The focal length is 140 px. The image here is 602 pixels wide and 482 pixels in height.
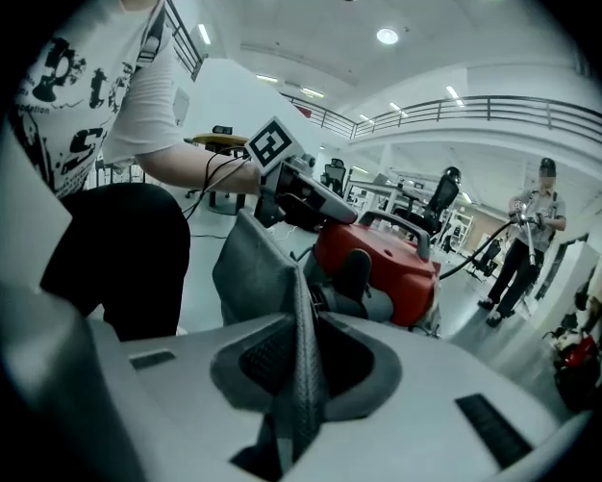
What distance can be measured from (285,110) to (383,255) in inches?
174.39

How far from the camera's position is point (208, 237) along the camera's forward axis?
0.94 meters

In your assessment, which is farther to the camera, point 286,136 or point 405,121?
point 405,121

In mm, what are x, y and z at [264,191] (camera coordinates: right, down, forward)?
(-54, -73, 207)

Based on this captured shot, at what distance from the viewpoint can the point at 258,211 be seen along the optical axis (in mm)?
236

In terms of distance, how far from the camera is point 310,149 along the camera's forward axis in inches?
151.90

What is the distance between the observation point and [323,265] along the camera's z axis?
20.8 centimetres

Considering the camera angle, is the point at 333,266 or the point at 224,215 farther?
the point at 224,215

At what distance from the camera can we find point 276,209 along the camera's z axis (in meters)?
0.23

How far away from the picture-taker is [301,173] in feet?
0.64

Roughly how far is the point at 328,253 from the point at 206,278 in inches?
25.81

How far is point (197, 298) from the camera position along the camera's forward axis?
50.3cm

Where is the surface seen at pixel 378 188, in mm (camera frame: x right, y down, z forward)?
(1073, -741, 1792)

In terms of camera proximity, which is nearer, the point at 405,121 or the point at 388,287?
the point at 388,287

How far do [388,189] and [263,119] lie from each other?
3.29 m

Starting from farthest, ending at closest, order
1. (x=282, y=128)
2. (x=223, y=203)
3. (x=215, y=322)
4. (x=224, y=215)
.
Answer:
(x=223, y=203) → (x=224, y=215) → (x=215, y=322) → (x=282, y=128)

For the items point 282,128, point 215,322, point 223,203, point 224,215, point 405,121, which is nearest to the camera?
point 282,128

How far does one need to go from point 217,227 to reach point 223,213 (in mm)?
405

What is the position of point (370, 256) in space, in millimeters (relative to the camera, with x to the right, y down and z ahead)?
(79, 18, 153)

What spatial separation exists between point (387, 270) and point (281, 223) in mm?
1445

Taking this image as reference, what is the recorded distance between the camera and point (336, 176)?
8.714 feet

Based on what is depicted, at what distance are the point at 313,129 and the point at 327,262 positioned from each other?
482.9cm

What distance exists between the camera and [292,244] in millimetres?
1141
